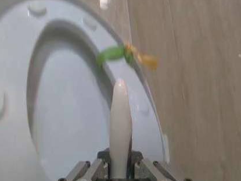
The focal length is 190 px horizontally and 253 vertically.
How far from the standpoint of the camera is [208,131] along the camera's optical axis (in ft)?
2.193

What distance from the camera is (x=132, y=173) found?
0.172 m

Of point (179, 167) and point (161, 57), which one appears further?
point (161, 57)

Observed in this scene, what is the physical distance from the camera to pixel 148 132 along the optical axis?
16.47 inches

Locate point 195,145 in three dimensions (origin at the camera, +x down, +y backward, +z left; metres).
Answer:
(0.153, -0.702, -0.273)

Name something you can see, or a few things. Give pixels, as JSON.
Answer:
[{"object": "toilet brush", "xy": [120, 131]}]

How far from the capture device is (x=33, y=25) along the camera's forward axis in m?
0.409

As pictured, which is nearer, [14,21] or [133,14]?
[14,21]

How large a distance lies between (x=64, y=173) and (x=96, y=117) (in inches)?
4.71

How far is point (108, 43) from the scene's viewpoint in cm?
49.6

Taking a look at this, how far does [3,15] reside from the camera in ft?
1.251

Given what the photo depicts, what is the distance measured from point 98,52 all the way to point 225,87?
1.422ft

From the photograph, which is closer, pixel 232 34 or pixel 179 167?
pixel 232 34

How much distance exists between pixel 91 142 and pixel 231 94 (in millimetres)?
469

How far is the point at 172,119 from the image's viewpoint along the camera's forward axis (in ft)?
2.585

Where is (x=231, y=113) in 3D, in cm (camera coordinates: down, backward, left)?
(5.4, -61.2, -35.1)

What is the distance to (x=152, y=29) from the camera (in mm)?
909

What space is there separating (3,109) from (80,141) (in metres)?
0.169
